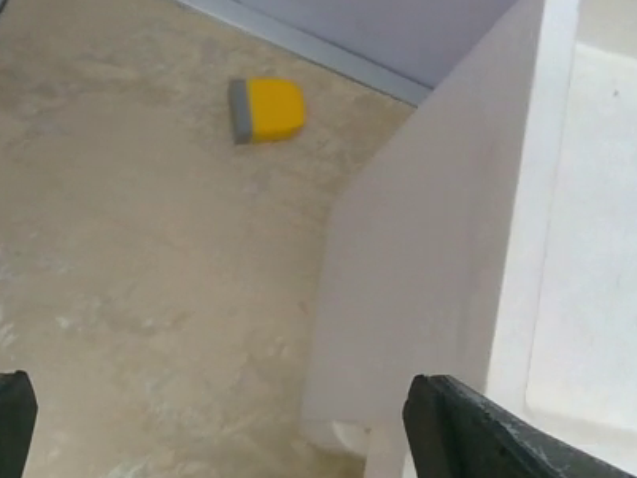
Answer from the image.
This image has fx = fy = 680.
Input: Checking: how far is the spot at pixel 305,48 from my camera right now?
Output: 562 mm, roughly.
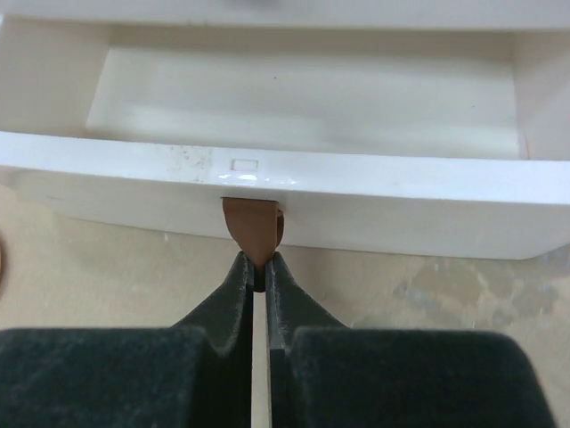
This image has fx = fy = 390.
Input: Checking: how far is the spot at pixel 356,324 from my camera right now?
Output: 180 mm, roughly.
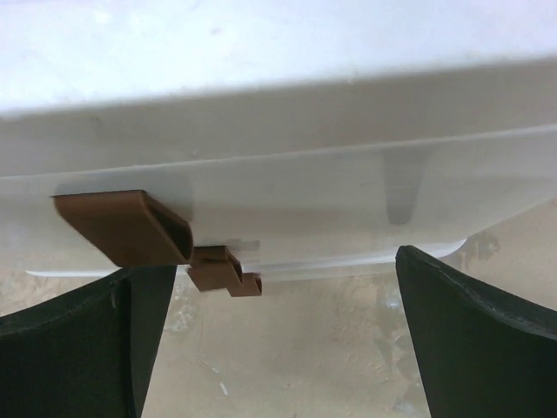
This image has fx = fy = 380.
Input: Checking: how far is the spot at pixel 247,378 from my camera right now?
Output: 268 mm, roughly.
